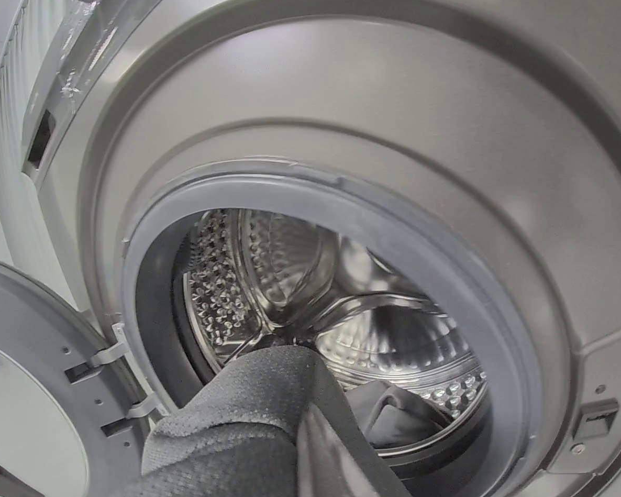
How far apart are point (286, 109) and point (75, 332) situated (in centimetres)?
28.8

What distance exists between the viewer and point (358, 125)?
9.8cm

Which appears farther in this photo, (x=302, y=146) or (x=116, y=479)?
(x=116, y=479)

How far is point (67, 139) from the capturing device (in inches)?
6.55

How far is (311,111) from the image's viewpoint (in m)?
0.10

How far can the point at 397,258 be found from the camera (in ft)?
0.33

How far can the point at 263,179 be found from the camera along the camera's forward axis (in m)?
0.11

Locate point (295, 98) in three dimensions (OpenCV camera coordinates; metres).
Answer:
(-0.005, -0.061, 0.103)

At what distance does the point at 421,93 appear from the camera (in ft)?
0.27

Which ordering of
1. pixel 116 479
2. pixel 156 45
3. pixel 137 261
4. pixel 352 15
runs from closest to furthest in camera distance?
1. pixel 352 15
2. pixel 156 45
3. pixel 137 261
4. pixel 116 479

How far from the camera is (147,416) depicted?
0.26 metres

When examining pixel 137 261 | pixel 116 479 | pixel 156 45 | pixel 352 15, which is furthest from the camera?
pixel 116 479

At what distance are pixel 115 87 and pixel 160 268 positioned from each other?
5.74 inches

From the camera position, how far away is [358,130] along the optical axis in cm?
9.9

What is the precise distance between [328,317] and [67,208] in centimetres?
42.0

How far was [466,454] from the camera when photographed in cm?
16.0

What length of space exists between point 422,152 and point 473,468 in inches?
7.63

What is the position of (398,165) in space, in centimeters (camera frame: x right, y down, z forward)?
(3.2, -3.0, 9.7)

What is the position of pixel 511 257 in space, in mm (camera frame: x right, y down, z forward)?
(73, 3, 88)

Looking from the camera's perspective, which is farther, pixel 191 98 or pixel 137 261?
pixel 137 261

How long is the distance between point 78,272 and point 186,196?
8.51 inches

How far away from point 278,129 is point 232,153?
0.087 feet

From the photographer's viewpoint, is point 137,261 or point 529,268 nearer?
point 529,268
